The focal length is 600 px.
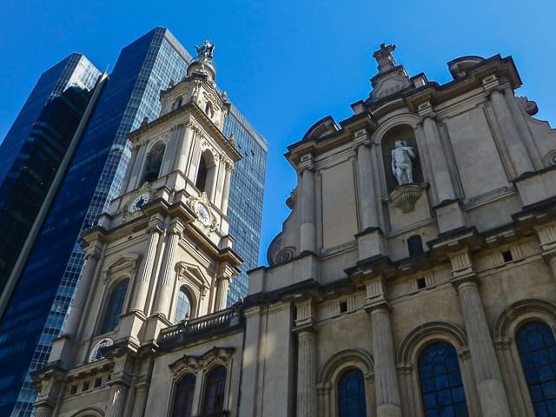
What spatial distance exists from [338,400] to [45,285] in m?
57.6

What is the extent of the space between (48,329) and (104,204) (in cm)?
1718

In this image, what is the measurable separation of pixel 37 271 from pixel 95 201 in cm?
1073

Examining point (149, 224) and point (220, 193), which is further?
point (220, 193)

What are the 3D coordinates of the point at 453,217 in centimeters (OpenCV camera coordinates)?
(583, 30, 1994)

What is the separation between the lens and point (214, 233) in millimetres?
34310

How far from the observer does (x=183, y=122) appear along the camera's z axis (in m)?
36.5

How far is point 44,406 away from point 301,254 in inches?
512

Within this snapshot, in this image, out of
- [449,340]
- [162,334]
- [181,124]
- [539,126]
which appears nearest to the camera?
[449,340]

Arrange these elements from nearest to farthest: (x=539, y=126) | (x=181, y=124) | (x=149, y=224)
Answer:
(x=539, y=126) → (x=149, y=224) → (x=181, y=124)

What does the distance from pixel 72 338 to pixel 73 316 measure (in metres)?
1.34

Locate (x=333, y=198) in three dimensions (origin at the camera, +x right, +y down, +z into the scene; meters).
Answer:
(2.29, -0.41, 24.85)

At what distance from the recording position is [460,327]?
17645mm

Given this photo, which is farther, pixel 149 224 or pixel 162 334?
pixel 149 224

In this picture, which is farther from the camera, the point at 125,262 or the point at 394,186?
the point at 125,262

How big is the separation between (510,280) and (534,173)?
3851 mm

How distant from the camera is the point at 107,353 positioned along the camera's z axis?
82.1 ft

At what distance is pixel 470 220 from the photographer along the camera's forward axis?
2021 cm

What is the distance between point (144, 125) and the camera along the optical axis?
126 feet

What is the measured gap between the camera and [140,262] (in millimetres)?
29542

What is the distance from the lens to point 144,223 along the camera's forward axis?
31.3 m

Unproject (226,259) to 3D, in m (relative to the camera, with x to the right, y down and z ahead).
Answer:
(-2.89, 2.84, 33.44)

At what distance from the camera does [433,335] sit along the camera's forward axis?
59.5 feet
